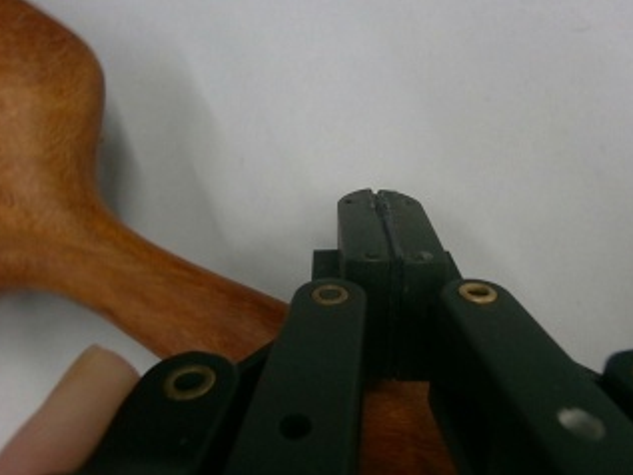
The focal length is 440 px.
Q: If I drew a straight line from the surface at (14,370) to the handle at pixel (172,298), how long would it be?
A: Around 2.1 in, point to point.
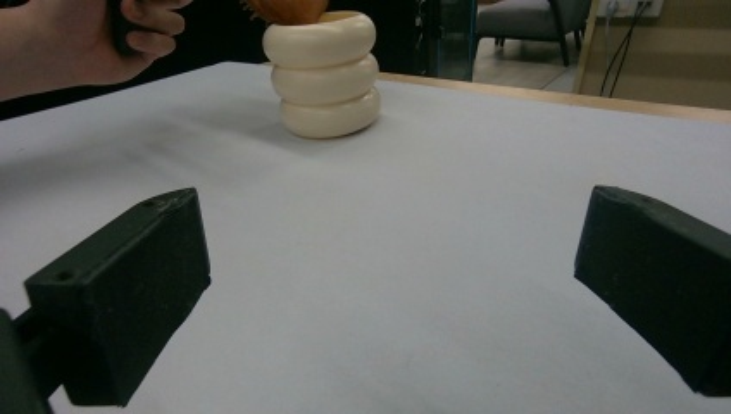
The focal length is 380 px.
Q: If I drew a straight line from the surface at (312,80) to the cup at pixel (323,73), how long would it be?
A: Around 0.4 in, point to point.
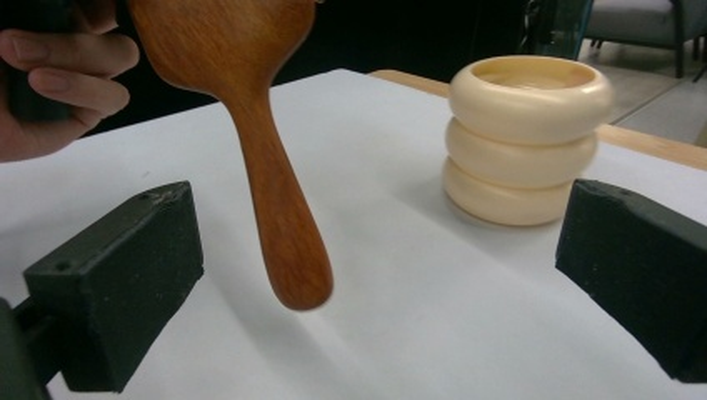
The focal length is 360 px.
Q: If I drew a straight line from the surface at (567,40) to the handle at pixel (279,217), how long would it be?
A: Around 73.6 in, point to point.
